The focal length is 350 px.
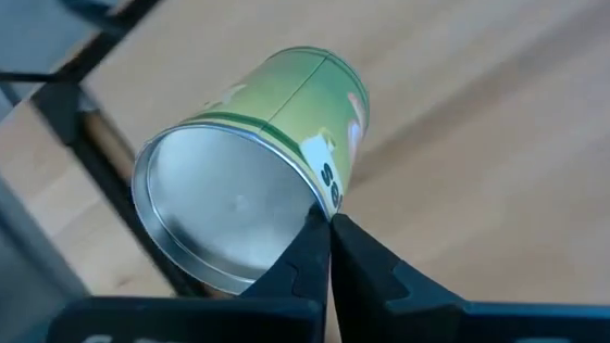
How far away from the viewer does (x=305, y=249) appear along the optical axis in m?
0.079

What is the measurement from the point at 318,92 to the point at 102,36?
28.1 centimetres

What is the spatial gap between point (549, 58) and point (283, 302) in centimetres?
33.8

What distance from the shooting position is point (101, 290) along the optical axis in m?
0.413

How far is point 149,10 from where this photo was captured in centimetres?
29.0

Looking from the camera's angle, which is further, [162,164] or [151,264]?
[151,264]

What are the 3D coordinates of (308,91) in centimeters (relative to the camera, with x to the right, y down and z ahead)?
(0.1, -2.8, 12.4)

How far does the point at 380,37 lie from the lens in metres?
0.262

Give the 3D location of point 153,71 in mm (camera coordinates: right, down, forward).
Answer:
(-129, -86, 294)

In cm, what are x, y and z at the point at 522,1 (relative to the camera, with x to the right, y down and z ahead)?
(14.9, -11.7, 24.2)

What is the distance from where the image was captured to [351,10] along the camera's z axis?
260 millimetres

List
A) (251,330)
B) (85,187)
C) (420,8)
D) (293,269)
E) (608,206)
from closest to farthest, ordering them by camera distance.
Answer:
(251,330) → (293,269) → (420,8) → (608,206) → (85,187)

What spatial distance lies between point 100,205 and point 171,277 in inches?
4.53

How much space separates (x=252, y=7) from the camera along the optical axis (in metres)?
0.270

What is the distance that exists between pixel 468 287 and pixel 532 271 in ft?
0.189

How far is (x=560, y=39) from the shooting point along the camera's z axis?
0.283m

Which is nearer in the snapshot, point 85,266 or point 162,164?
point 162,164

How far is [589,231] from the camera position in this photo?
1.030 ft

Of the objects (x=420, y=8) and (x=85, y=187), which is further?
(x=85, y=187)

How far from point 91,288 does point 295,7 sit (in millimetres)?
395

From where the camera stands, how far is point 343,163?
12.0cm

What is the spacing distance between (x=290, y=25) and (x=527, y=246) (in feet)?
0.940

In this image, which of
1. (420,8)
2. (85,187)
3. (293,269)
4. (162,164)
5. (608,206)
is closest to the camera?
(293,269)
